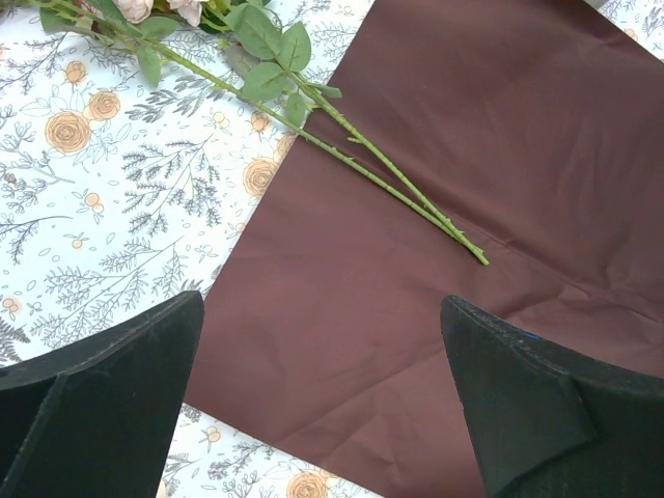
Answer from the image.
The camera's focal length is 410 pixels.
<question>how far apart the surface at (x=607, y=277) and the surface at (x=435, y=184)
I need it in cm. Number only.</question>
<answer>21.3</answer>
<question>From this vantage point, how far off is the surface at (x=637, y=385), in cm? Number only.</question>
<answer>6.7</answer>
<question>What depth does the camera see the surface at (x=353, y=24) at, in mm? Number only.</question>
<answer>404</answer>
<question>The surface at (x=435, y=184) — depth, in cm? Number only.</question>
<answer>40.8</answer>
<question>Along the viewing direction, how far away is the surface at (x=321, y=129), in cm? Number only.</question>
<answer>39.5</answer>
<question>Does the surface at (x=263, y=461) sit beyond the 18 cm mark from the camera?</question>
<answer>yes</answer>
